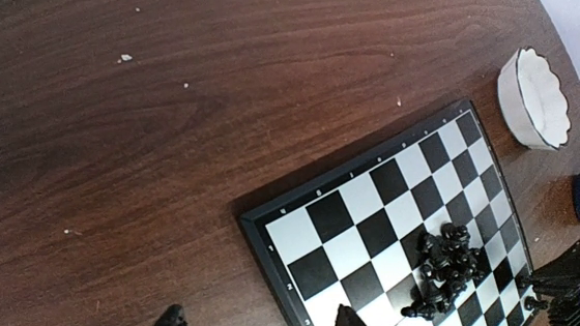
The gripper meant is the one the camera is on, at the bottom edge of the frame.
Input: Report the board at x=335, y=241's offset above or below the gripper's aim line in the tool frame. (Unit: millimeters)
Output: 85 mm down.
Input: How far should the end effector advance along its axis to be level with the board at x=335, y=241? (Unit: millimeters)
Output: 136 mm.
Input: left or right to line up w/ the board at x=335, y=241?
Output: Right.
